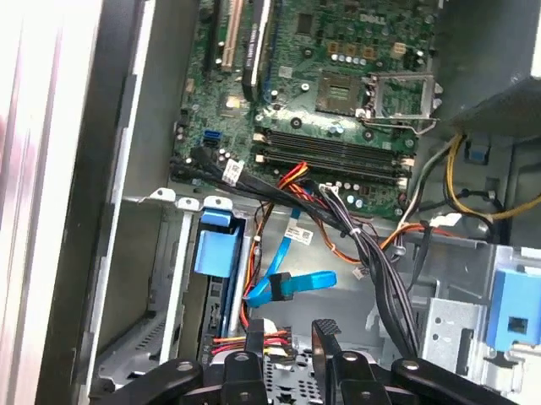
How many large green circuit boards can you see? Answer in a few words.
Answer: One circuit board
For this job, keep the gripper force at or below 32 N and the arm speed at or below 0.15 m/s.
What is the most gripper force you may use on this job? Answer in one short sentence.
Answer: I may use at most 32 N of gripper force.
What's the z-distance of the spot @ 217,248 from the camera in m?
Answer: Approx. 0.205 meters.
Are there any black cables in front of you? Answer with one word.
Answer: Yes
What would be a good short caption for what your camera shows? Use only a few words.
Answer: Inside an open desktop computer
